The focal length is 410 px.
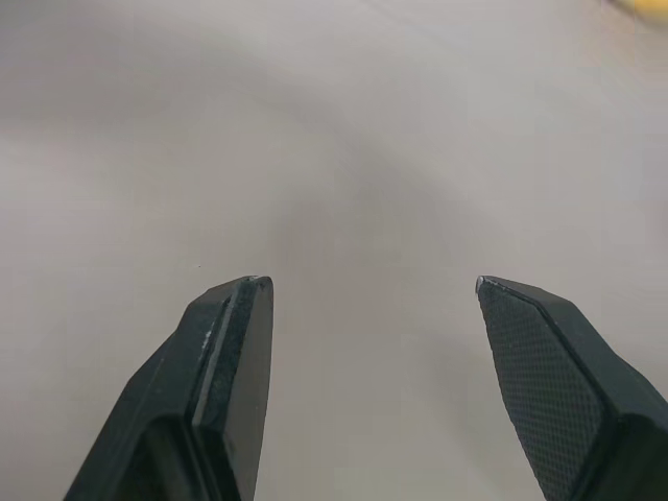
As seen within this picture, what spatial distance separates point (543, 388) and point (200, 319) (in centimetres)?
6.1

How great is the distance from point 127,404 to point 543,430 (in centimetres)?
6.9

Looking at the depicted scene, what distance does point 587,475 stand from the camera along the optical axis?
61 mm

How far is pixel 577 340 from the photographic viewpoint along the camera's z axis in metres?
0.07

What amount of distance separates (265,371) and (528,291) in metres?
0.06

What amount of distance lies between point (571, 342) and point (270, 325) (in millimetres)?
62

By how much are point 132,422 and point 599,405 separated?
0.07 metres

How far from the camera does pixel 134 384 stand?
0.06m

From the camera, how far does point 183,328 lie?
69mm

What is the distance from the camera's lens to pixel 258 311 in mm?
82

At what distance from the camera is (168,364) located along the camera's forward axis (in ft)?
0.20

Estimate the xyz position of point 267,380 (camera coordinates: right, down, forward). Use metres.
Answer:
(-0.015, 0.028, 0.088)

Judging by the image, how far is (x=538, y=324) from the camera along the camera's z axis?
0.07 meters

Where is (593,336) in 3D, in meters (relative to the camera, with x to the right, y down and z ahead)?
(0.043, 0.014, 0.068)

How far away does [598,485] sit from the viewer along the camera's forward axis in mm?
60

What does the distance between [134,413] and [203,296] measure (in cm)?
2.5

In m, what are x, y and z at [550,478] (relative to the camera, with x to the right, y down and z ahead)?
(0.037, 0.039, 0.069)

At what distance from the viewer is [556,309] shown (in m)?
0.07
